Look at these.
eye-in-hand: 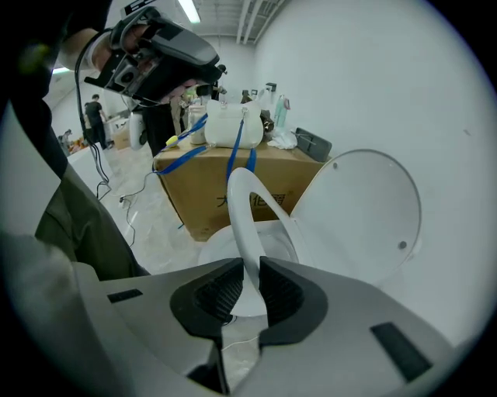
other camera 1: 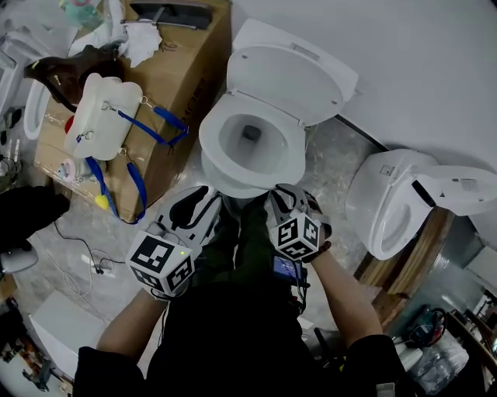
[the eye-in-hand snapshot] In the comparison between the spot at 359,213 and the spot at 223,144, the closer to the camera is the spot at 359,213.
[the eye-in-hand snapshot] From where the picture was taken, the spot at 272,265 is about 8.7 cm away.
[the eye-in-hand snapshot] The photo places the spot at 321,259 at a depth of 36.4 cm.
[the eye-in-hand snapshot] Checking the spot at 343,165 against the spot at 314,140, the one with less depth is the spot at 343,165.
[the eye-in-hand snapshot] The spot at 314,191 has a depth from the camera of 41.5 cm.
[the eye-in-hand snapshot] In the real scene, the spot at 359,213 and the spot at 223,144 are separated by 55.4 cm, point to point.
